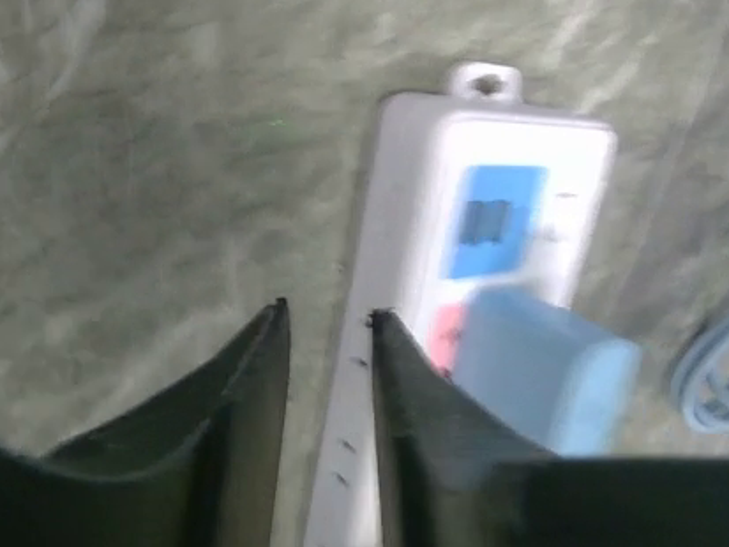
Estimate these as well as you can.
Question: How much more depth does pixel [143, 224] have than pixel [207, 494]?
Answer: Looks like 0.088 m.

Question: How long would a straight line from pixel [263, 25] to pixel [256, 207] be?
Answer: ~0.047 m

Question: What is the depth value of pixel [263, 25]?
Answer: The camera is 0.166 m from pixel [263, 25].

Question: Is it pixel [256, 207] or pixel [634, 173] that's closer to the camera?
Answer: The closer one is pixel [256, 207].

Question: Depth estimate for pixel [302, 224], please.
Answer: Pixel [302, 224] sits about 0.197 m away.

